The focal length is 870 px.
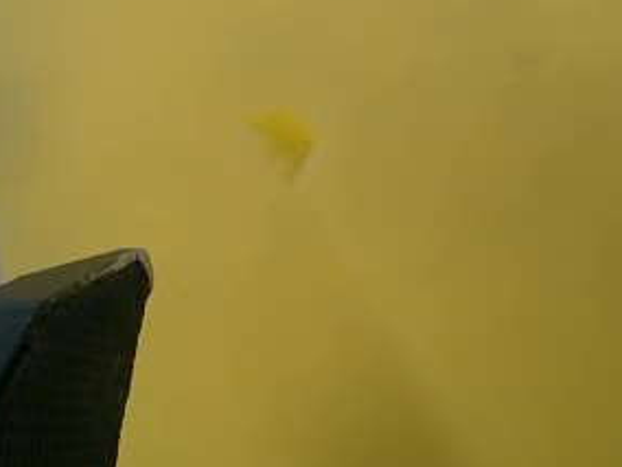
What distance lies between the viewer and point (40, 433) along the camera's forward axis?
71mm

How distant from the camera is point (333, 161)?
0.663 ft

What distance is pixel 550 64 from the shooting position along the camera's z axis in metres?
0.199

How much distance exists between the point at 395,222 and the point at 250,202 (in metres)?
0.037

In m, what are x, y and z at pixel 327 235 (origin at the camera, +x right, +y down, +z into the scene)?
(0.004, 0.000, 0.189)

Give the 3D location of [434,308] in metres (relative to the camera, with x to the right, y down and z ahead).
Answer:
(0.024, 0.014, 0.168)

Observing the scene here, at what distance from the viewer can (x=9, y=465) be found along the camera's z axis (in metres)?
0.066

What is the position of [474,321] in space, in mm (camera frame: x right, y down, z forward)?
(31, 17, 163)

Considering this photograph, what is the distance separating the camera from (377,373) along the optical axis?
6.39 inches

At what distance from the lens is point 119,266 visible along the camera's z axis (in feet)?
0.313

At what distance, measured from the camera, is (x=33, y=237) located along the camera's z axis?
21.8cm

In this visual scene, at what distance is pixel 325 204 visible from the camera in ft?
0.639

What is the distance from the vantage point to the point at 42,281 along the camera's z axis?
3.42 inches
